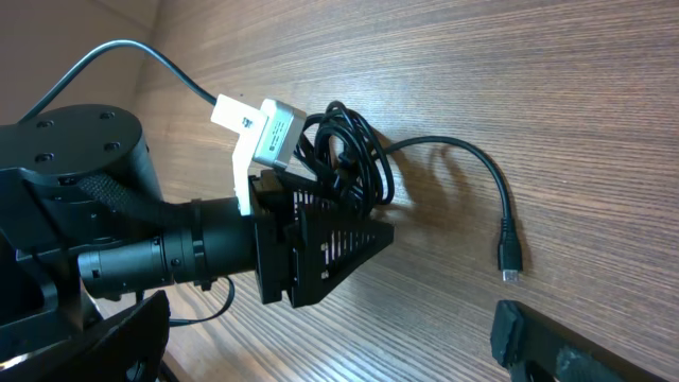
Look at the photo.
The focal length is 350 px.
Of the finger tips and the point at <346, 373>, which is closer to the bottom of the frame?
the point at <346, 373>
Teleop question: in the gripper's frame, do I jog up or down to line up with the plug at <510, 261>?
down
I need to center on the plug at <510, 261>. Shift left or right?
right
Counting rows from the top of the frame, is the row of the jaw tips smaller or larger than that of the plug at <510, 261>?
larger
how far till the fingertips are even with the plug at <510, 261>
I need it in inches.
4.9 inches
